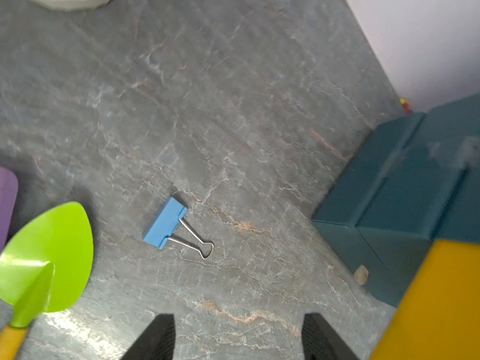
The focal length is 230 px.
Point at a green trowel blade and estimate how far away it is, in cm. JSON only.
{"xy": [43, 263], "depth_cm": 20.9}
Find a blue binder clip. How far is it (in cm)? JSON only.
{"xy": [170, 215], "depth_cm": 24.9}
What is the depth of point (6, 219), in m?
0.189
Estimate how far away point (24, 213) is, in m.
0.209
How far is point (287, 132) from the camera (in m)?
0.318
